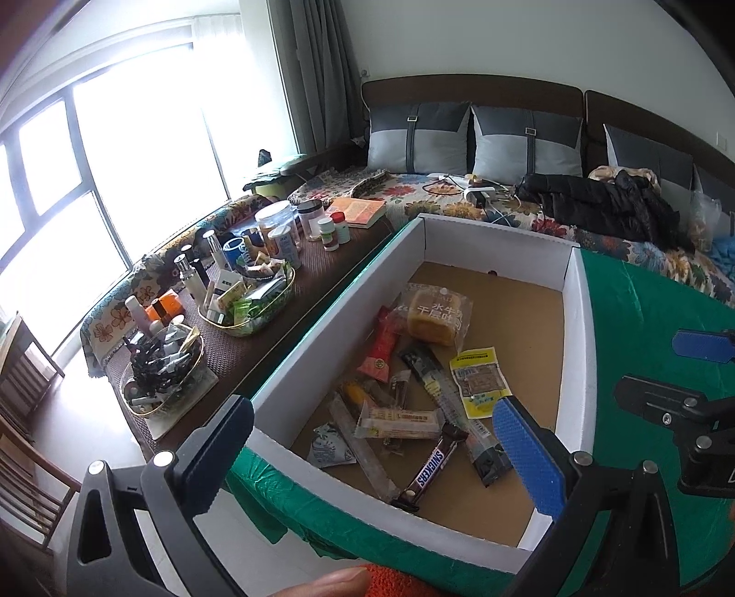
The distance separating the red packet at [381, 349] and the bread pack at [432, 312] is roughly 0.085m.
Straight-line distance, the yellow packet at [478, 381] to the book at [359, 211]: 0.766m.
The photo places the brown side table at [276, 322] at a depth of 0.614m.
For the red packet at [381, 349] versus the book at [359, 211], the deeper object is the book.
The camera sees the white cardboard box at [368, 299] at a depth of 0.405m.
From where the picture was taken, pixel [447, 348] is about 0.397m away.
